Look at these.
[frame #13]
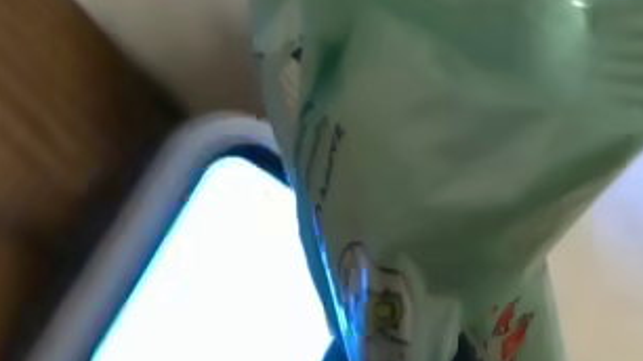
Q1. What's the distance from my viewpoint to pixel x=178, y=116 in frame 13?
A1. ~29.5 cm

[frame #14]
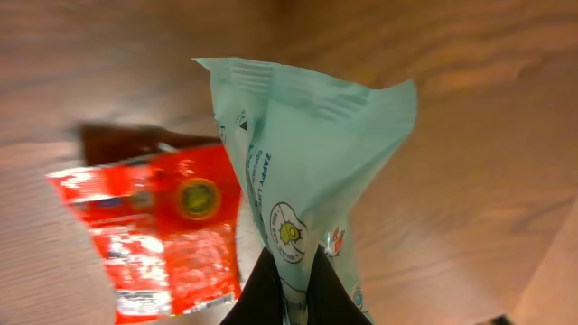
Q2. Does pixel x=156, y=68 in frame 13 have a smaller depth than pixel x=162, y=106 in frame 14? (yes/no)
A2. no

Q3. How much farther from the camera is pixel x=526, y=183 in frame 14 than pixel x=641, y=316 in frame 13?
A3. 6.3 cm

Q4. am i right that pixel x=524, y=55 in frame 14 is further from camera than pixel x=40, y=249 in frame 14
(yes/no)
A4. yes

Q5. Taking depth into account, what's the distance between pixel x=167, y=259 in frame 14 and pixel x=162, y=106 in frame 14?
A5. ~11.3 cm

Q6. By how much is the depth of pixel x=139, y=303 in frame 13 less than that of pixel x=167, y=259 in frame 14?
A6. 3.7 cm

